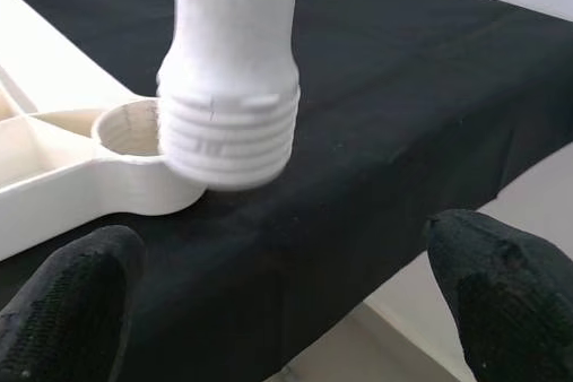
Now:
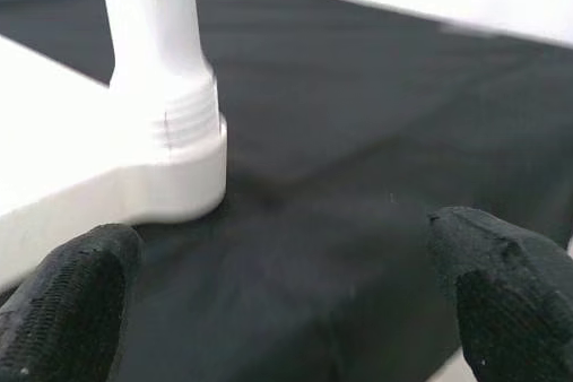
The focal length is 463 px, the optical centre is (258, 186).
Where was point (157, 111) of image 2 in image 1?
moved
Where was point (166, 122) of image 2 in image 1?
moved
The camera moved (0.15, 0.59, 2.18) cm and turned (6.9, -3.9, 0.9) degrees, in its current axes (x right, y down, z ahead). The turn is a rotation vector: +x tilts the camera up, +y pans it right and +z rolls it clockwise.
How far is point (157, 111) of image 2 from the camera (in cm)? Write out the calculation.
Same point in image 1: it moved, so can't triangulate
Depth ≈ 20.0 cm
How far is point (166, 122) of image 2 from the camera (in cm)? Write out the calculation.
Same point in image 1: it moved, so can't triangulate
Depth ≈ 20.3 cm
